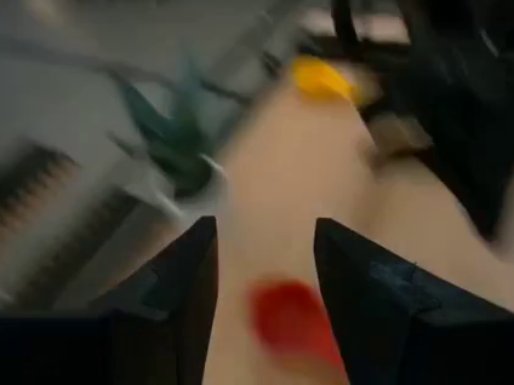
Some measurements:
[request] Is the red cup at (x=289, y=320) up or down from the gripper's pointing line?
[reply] Down
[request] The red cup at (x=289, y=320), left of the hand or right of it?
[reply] Right
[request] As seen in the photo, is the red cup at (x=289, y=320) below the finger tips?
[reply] Yes
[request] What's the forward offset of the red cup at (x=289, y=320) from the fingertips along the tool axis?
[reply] 10.1in
